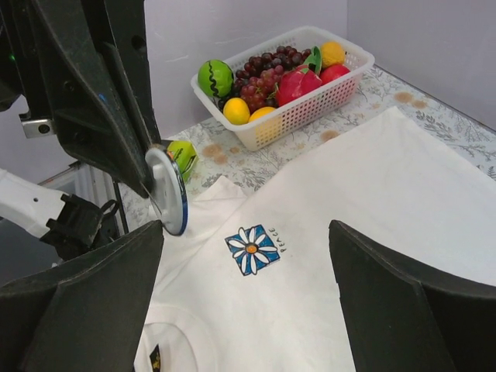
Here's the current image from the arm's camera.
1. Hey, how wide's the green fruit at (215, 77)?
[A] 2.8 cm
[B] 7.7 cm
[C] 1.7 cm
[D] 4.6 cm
[B]
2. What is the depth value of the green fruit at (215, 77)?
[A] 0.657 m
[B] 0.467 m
[A]
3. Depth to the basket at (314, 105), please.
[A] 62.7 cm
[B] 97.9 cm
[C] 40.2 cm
[A]
